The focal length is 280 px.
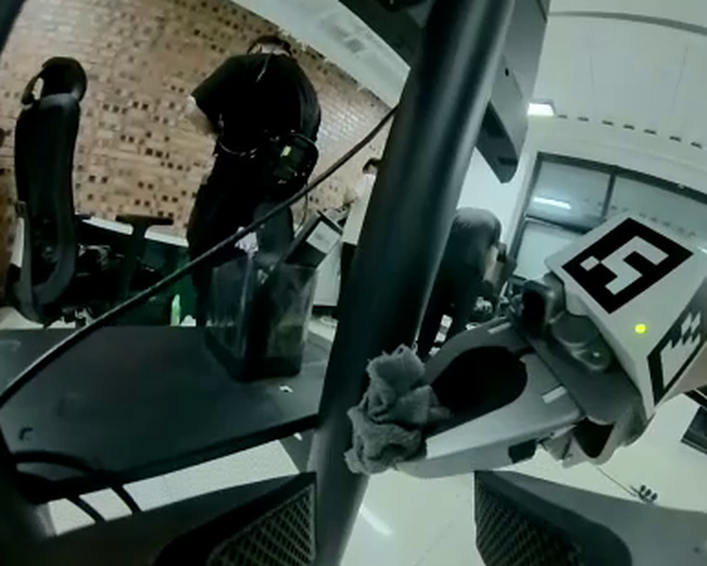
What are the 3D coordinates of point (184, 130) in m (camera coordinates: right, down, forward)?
(-1.276, -1.175, 1.916)

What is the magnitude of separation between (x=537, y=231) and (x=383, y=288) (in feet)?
12.302

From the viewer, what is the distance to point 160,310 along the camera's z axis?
63.62 inches

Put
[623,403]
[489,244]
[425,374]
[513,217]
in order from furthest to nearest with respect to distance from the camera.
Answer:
[513,217] → [489,244] → [425,374] → [623,403]

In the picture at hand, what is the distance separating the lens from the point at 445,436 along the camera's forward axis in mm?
115

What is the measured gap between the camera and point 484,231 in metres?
1.856

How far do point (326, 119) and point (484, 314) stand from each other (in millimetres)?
2342

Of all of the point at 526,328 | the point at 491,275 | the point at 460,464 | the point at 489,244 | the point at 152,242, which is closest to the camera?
the point at 460,464

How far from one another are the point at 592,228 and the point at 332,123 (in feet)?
10.185

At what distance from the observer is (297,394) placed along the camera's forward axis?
0.718 feet

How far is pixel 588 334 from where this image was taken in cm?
10.3

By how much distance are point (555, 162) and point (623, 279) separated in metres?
4.036

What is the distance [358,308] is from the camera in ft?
0.523

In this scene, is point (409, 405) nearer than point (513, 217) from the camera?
Yes

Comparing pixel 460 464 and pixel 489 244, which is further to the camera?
pixel 489 244

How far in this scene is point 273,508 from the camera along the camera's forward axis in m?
0.060

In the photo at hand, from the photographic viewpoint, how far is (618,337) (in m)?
0.081

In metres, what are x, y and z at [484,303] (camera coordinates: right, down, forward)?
(1.088, 0.142, 2.154)

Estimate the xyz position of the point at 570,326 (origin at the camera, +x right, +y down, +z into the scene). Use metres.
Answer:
(0.109, 0.018, 0.113)

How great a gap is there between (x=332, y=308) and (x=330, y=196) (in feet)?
3.749

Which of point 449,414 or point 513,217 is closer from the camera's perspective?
point 449,414

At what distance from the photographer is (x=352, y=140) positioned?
2.872m

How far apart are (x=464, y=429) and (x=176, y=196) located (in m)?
2.505
